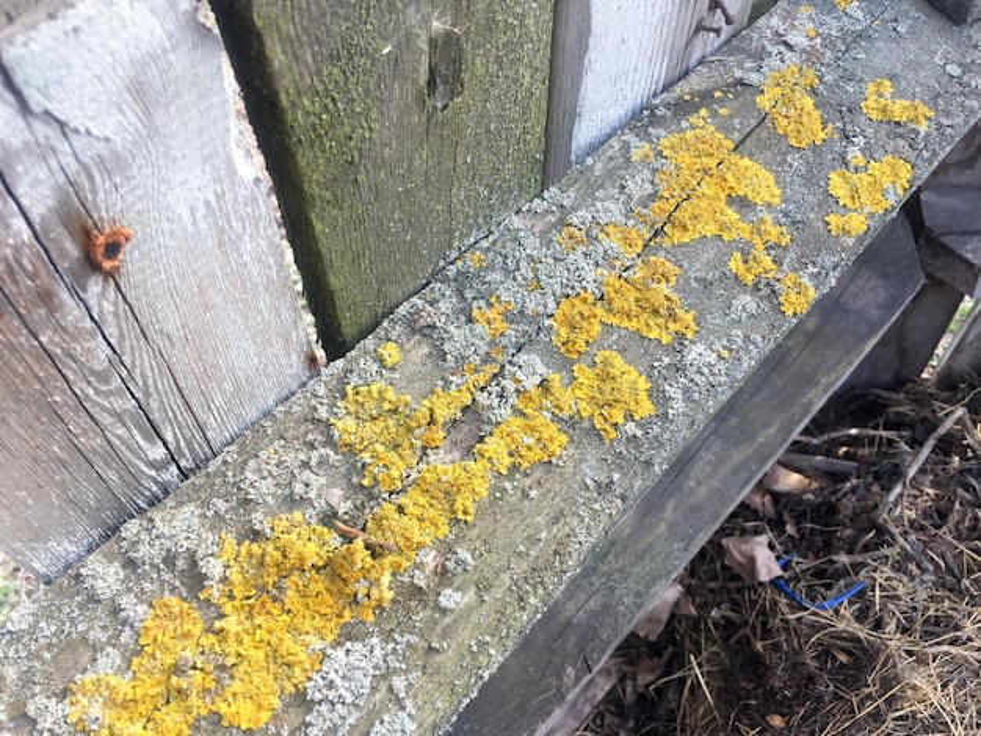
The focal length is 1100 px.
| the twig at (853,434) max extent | 114mm. |
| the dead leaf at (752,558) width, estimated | 44mm. |
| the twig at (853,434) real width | 8mm. |
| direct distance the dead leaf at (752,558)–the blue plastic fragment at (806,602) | 62mm. |
